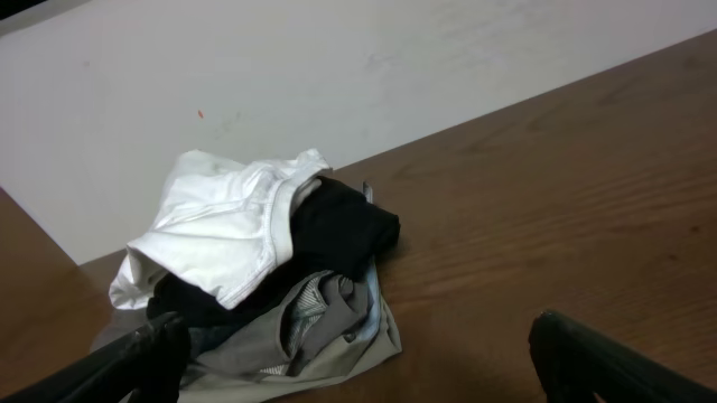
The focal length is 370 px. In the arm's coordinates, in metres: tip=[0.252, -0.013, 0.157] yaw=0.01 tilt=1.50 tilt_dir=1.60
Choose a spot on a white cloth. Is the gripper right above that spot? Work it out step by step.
White cloth: at (219, 228)
Going straight down, the gripper lands: below the image
Gap right in the image ~ -0.133 m
Gap up in the image ~ 0.172 m
Image right, in the arm's axes = (cos(yaw), sin(yaw)) = (cos(0.01), sin(0.01)) = (1.000, 0.010)
Image up, in the arm's axes = (-sin(yaw), cos(yaw)) = (-0.010, 1.000)
Move = gap right * image right + gap up * image up = -0.133 * (1.000, 0.010) + 0.172 * (-0.010, 1.000) = (-0.135, 0.171) m
Goal = tip + move = (0.252, -0.013) + (-0.135, 0.171) = (0.117, 0.158) m
Length of the move = sqrt((-0.135)**2 + 0.171**2) = 0.218 m
Lined up (within 0.02 m)? 0.218 >= 0.02, so no
